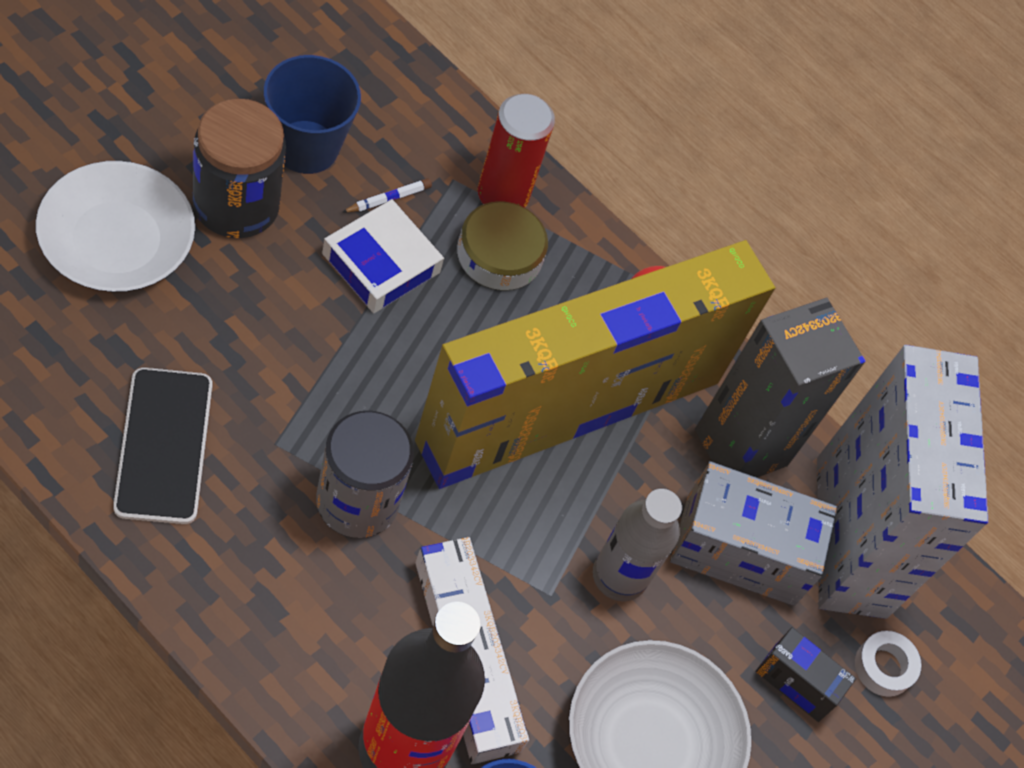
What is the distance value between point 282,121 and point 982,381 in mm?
1312

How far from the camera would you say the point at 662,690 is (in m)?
1.467

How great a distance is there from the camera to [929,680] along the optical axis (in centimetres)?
152.4

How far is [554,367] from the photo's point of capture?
1.398 metres

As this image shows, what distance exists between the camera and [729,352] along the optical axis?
156.7 cm

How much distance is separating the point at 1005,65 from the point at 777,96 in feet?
1.382

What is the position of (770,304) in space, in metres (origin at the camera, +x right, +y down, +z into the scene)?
(0.381, -0.117, 2.494)

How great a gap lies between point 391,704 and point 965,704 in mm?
573

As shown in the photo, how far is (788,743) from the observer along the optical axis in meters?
1.472

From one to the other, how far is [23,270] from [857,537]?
791mm

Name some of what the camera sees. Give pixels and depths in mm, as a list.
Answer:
- bottle [638, 546]: 1412 mm
- box [382, 256]: 1599 mm

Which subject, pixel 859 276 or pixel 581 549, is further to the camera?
pixel 859 276

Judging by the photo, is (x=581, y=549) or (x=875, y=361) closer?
(x=581, y=549)

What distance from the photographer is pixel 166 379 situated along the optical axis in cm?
152.1

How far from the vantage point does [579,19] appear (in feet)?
8.819

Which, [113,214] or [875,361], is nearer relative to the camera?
[113,214]

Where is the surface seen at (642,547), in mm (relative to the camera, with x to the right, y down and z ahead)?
(109, 136, 1411)

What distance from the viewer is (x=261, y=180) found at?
5.034 ft
